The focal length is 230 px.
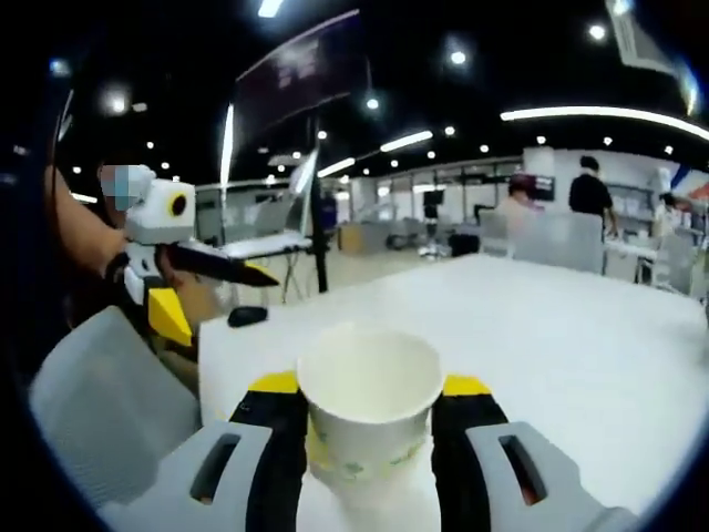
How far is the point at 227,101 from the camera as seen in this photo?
7.549 ft

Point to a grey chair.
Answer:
[100,409]

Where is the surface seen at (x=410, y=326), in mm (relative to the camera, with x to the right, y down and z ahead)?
(85, 109, 436)

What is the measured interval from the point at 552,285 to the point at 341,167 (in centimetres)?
601.3

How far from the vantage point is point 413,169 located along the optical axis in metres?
5.656

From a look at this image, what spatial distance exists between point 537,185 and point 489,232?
106.3cm

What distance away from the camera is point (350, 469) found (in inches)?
3.32

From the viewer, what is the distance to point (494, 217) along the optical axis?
6.746 ft

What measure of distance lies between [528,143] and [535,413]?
220.01 inches

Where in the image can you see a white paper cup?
(370,416)

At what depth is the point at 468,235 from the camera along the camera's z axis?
13.791 ft

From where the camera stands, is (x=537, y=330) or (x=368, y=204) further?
(x=368, y=204)

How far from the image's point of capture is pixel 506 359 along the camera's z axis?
0.956 feet

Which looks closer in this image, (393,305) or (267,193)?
(393,305)

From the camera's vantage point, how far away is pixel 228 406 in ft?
0.718

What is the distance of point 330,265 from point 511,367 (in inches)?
181.46

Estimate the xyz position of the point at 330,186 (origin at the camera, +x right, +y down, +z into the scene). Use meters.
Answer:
(-0.924, -2.163, 5.832)

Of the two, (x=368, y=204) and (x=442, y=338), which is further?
(x=368, y=204)

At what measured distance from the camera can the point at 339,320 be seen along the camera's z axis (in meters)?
0.475
